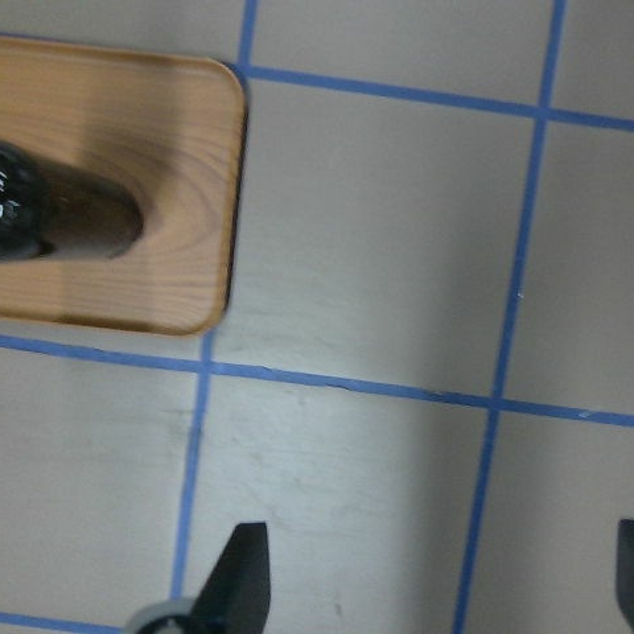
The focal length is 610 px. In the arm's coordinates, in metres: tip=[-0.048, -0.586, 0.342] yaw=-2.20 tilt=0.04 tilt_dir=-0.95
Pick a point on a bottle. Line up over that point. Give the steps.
Bottle: pixel (35, 208)
Going straight down, the gripper lands at: (402, 358)
Offset right in the image ~ -0.206 m
Offset up in the image ~ 0.108 m
Image right, in the arm's axes = (cos(yaw), sin(yaw)) = (cos(-2.20), sin(-2.20)) = (-0.589, -0.808)
Image up, in the arm's axes = (-sin(yaw), cos(yaw)) = (0.808, -0.589)
Move = offset right * image right + offset up * image up = -0.206 * (-0.589, -0.808) + 0.108 * (0.808, -0.589) = (0.209, 0.103) m
New position = tip + move = (-0.048, -0.586) + (0.209, 0.103) = (0.161, -0.483) m
Distance to move = sqrt(0.209**2 + 0.103**2) = 0.233 m
Lined up already (within 0.02 m)? 0.233 >= 0.02, so no
